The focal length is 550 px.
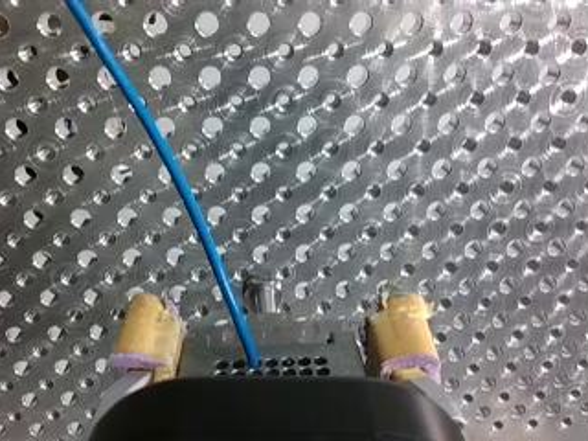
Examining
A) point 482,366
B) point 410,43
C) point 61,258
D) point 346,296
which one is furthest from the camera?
point 482,366

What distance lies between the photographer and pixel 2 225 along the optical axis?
239 mm

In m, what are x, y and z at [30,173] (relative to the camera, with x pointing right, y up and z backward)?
(-0.113, 0.020, -0.233)

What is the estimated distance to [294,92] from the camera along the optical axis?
22.9cm

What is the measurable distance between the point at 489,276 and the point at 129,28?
0.646ft

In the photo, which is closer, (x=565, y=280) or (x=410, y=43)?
(x=410, y=43)

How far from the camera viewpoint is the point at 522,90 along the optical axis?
0.238 metres

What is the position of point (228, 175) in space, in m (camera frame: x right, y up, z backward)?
(-0.028, 0.020, -0.240)

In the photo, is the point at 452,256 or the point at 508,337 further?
the point at 508,337

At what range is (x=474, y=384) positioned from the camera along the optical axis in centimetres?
29.9

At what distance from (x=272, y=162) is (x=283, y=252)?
44 millimetres

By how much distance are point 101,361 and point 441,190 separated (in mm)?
183

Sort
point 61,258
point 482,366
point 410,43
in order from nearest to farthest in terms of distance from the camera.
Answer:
point 410,43
point 61,258
point 482,366

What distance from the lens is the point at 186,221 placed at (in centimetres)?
24.7

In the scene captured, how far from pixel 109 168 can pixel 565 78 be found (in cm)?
19.5

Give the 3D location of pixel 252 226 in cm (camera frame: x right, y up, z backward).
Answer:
(-1.9, -0.3, -25.0)

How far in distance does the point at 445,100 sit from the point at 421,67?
1.8 centimetres

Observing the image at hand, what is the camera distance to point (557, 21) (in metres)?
0.228

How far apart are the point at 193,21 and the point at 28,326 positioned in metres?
0.161

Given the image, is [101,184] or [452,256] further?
[452,256]

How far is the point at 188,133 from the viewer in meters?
0.231

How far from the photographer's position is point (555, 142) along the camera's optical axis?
24.9 cm

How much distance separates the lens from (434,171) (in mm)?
248
